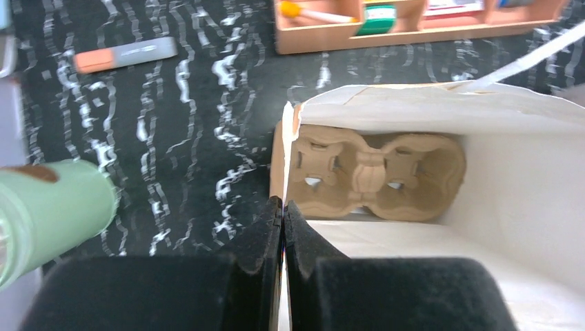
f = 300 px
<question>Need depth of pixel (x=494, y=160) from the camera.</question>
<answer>9.8 in</answer>
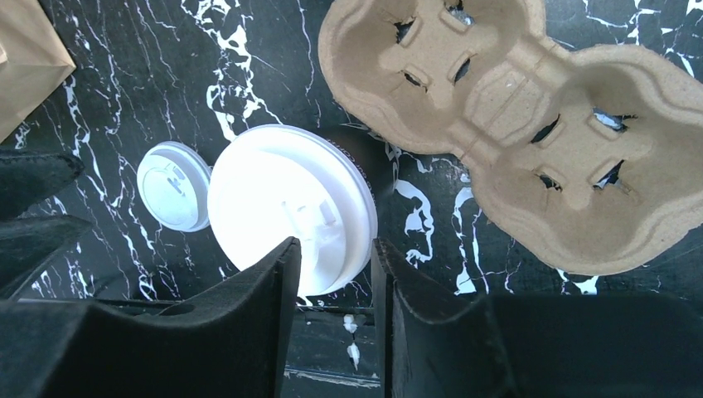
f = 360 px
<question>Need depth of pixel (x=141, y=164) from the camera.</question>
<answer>13.5 in</answer>
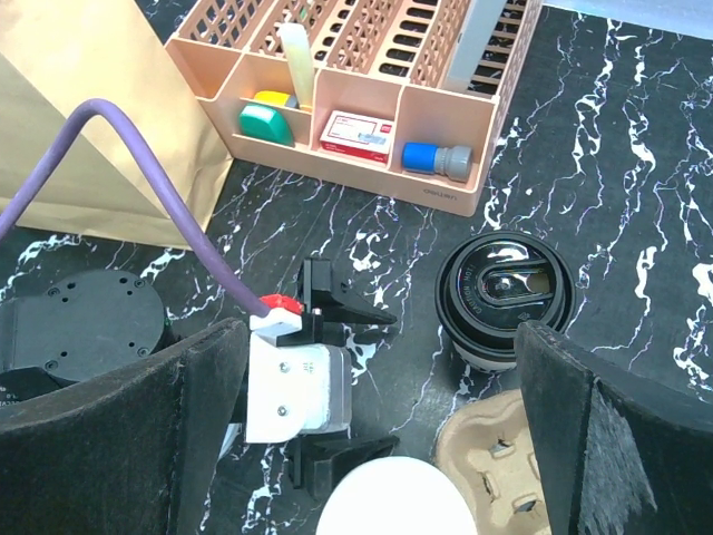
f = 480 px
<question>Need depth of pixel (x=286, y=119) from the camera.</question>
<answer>18.8 in</answer>
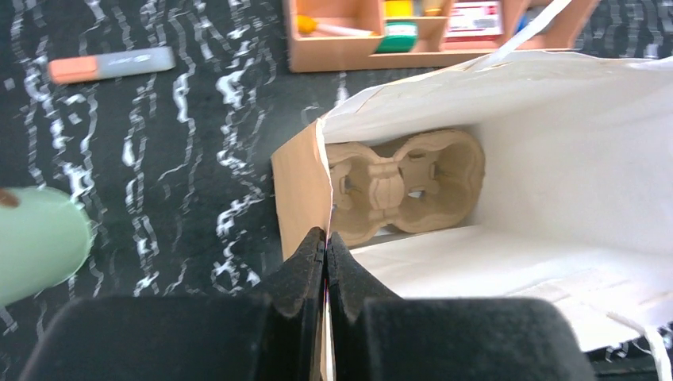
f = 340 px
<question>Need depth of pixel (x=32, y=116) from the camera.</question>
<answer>13.9 in</answer>
